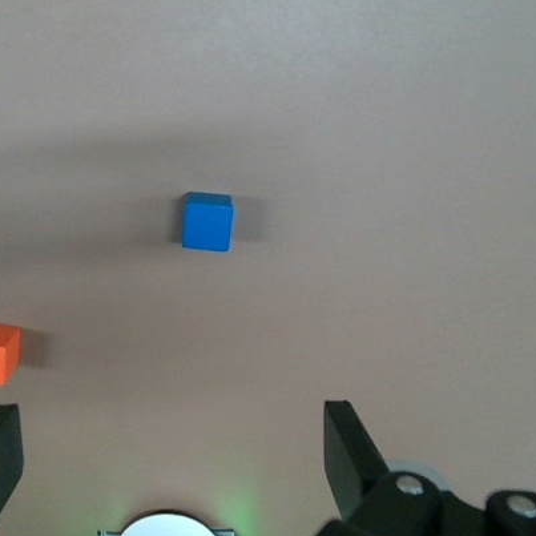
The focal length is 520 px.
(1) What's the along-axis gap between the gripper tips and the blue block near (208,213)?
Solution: ~36.8 centimetres
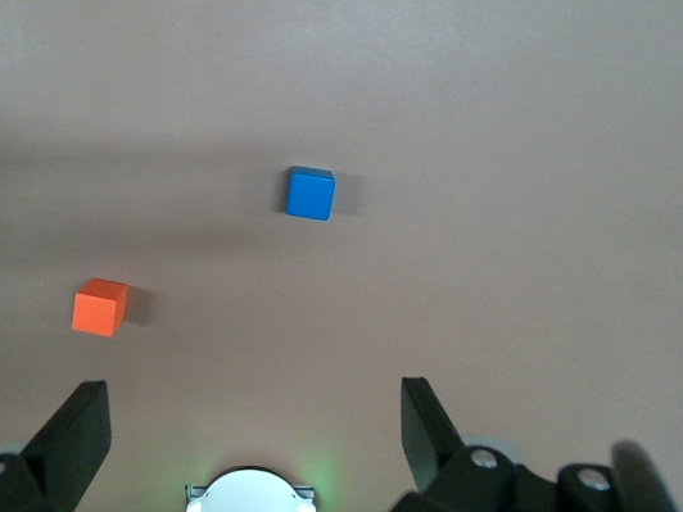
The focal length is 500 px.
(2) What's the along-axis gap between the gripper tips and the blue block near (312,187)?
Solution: ~40.3 centimetres
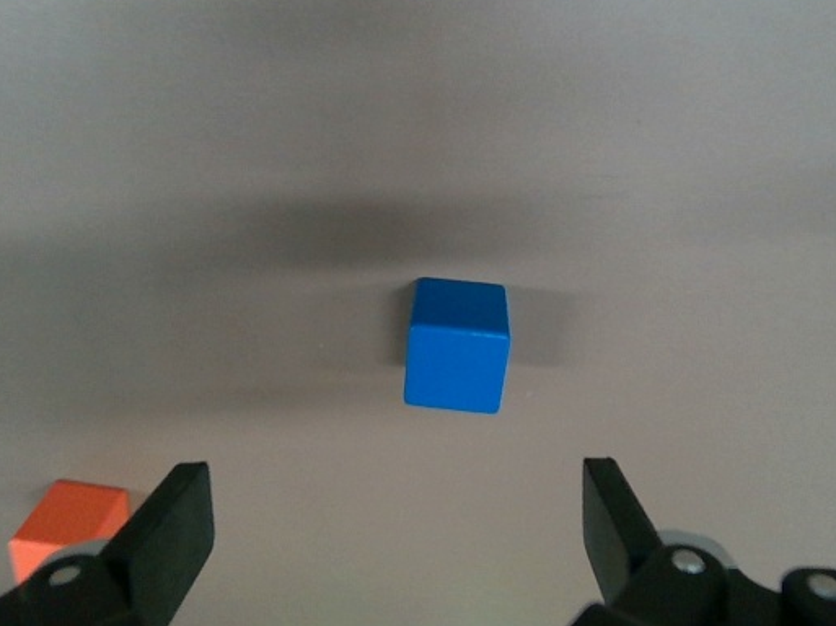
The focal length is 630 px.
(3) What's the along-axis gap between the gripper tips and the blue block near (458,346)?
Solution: ~14.7 centimetres
